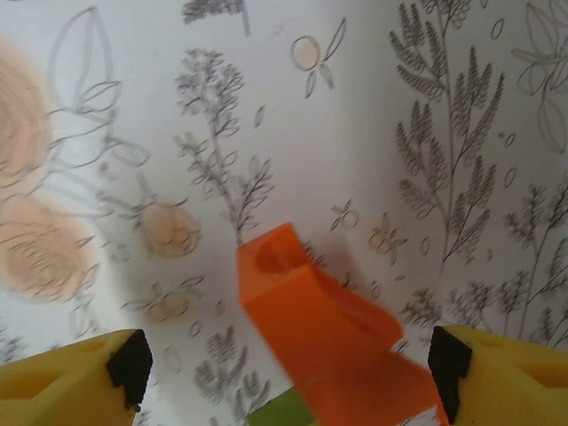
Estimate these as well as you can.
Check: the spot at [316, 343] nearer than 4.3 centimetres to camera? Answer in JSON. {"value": false}
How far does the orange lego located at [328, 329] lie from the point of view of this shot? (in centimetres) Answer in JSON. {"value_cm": 8.8}
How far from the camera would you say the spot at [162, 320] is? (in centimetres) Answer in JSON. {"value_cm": 11.5}
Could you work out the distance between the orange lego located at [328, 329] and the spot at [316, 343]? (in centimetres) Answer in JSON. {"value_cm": 0.5}
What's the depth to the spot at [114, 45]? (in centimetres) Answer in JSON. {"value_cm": 8.8}
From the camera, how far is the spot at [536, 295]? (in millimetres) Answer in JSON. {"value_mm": 138}
